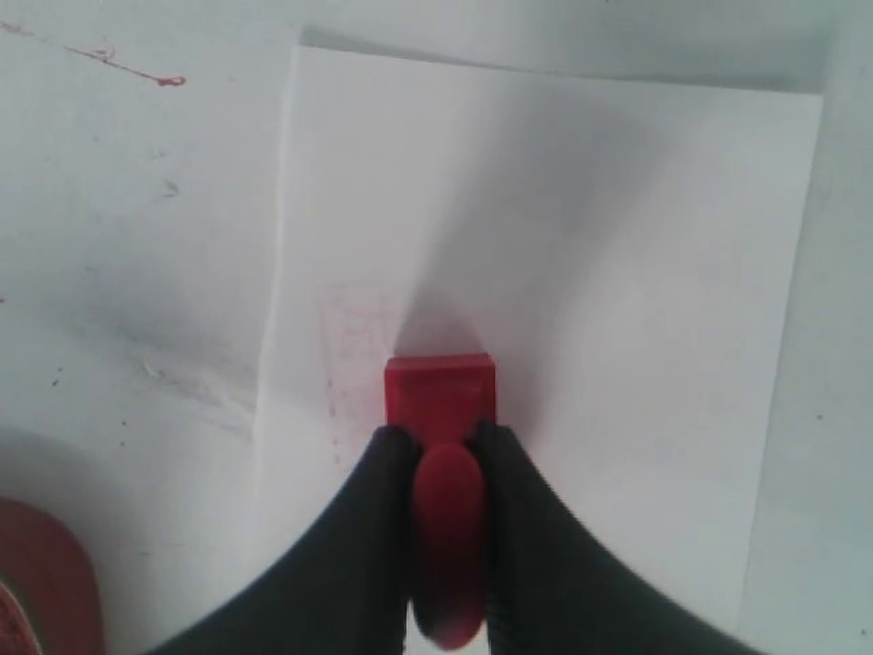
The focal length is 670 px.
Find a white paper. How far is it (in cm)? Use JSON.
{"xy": [600, 244], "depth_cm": 13.8}
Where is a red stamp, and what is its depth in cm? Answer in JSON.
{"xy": [439, 388], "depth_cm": 11.6}
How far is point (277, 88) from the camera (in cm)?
13.5
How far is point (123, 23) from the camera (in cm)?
13.4
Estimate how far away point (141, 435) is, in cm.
13.9
